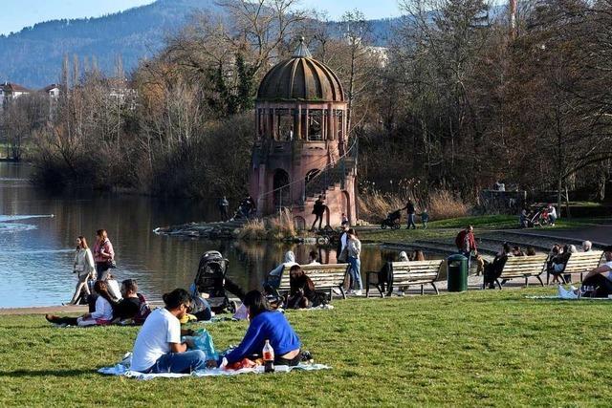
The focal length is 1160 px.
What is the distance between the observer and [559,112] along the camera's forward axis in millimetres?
49094

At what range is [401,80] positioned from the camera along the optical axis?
73.2 m

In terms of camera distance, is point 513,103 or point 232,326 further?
point 513,103

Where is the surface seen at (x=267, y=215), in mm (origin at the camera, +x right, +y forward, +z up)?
(-1936, 58062, -574)

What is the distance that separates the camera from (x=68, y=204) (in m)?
77.9

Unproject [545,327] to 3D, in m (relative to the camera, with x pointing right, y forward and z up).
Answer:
(3.47, 16.81, -1.79)

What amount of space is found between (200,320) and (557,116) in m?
33.7

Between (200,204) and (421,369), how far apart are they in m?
66.4

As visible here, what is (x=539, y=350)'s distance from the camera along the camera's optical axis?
1506cm

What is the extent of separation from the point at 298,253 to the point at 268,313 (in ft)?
109

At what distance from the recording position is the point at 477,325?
1709 cm

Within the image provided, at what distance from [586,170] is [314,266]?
1324 inches

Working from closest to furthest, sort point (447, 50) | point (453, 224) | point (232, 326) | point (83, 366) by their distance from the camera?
1. point (83, 366)
2. point (232, 326)
3. point (453, 224)
4. point (447, 50)

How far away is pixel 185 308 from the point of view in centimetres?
1432

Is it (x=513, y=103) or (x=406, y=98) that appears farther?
(x=406, y=98)

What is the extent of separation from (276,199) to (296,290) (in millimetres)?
37881

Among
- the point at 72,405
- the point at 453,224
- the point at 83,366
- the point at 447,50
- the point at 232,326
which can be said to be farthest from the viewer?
the point at 447,50

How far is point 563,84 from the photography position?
162 feet

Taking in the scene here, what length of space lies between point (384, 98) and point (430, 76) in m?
8.05

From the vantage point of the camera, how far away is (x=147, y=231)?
57.2m

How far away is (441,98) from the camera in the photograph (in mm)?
70875

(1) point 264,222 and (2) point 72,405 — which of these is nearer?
(2) point 72,405

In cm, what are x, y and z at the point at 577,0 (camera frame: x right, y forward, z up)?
(1135, 4862, 853)
